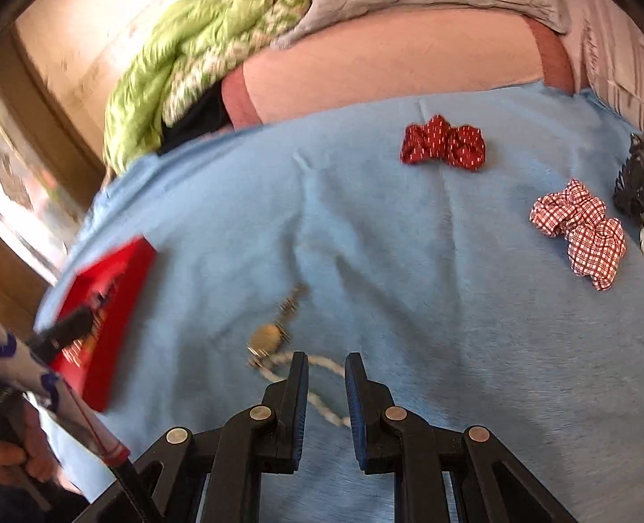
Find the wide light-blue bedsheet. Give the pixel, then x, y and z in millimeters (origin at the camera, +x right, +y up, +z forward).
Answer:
(418, 272), at (68, -7, 184)

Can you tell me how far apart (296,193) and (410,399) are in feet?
0.788

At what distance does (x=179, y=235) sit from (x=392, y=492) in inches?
14.68

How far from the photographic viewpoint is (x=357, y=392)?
8.8cm

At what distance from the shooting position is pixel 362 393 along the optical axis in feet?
0.284

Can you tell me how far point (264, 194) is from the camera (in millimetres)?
323

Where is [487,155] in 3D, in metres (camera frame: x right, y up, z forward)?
(0.178, 0.120, 0.242)

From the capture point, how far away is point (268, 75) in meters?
0.484

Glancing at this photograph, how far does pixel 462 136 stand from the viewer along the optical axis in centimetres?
22.7

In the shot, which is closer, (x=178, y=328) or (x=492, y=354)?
(x=492, y=354)

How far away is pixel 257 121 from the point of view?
560 mm

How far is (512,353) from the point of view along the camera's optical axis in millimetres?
124

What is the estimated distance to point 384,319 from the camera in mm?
168

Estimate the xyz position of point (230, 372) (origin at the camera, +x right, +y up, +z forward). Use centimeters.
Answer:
(-6.7, -7.9, 17.9)

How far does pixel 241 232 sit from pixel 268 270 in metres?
0.078

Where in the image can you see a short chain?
[267,337]

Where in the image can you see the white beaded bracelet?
(324, 363)

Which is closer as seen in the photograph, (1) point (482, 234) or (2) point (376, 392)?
(2) point (376, 392)

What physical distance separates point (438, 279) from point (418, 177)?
0.124 metres
